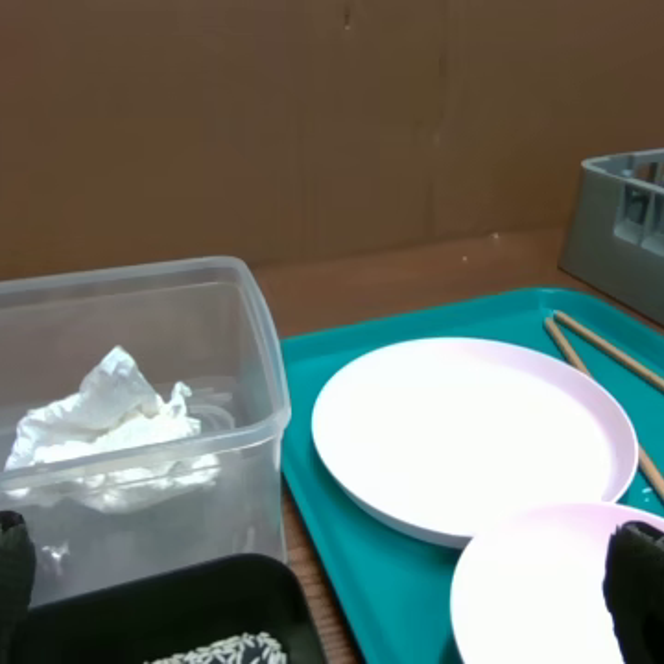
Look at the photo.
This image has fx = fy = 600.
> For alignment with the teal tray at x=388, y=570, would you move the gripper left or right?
I'm going with right.
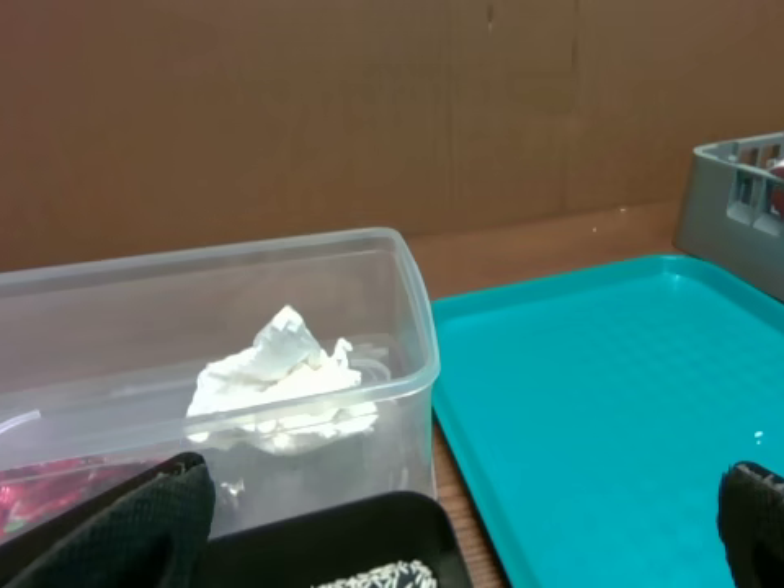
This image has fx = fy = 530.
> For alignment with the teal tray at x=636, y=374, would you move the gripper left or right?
I'm going with right.
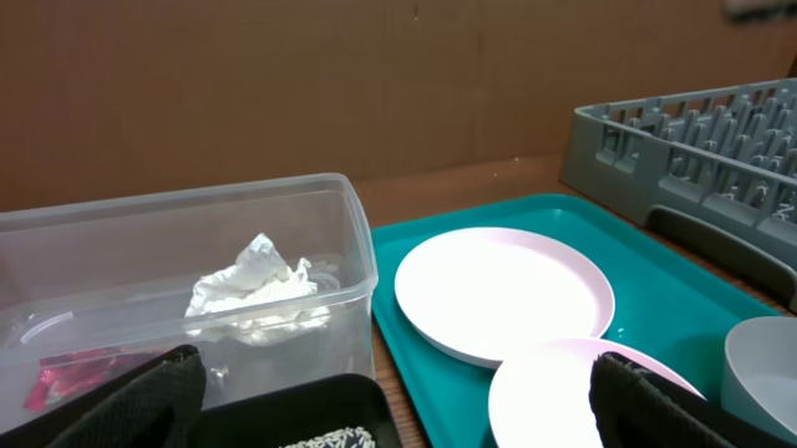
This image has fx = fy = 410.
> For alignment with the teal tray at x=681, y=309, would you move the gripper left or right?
I'm going with right.
